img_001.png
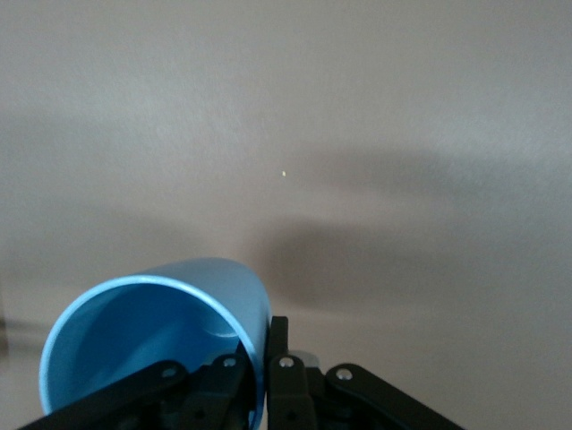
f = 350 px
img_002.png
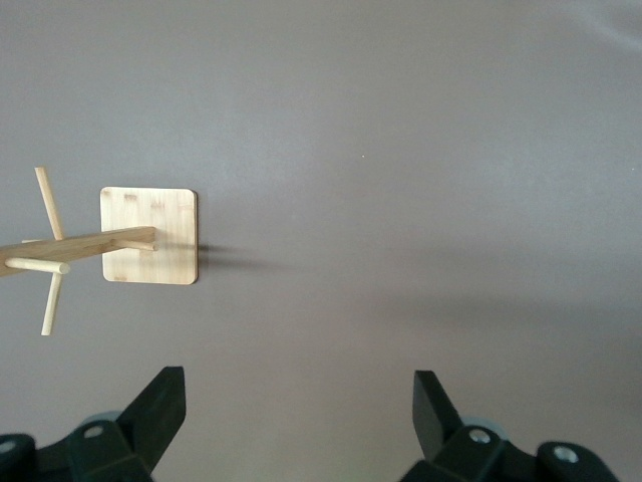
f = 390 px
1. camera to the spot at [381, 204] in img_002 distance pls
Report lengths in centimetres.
63.9
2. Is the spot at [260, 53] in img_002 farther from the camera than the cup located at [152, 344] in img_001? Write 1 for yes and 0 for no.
1
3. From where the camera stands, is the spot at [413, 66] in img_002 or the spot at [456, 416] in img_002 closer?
spot at [456, 416] in img_002
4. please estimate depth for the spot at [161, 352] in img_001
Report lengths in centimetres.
17.7
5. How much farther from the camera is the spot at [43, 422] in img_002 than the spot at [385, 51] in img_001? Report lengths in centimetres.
44.5
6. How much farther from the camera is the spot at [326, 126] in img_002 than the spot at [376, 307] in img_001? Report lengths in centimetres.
32.3
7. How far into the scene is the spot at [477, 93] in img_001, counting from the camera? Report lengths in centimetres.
26.5
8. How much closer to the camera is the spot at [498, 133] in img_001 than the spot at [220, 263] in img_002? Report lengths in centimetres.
39.0
